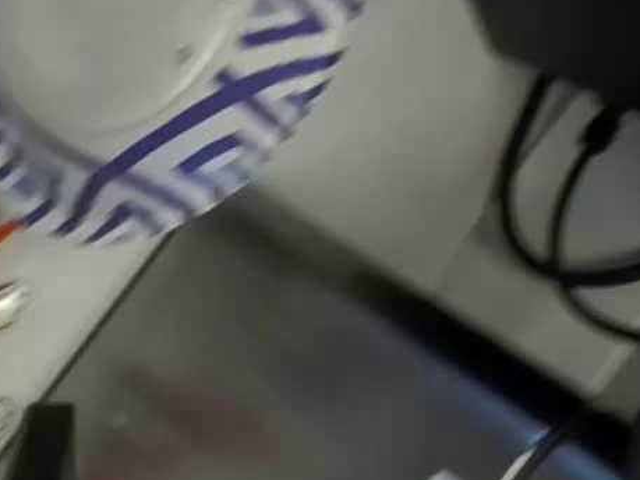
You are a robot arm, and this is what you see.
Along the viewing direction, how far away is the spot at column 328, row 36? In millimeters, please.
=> 365 millimeters.
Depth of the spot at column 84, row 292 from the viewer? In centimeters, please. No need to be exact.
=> 39 centimeters.
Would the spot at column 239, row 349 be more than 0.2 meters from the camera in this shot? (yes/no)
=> Yes.
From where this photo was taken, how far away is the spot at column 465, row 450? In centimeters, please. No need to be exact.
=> 34 centimeters.
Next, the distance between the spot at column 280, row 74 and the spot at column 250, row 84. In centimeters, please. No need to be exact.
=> 1 centimeter.
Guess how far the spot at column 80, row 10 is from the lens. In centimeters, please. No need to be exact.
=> 32 centimeters.
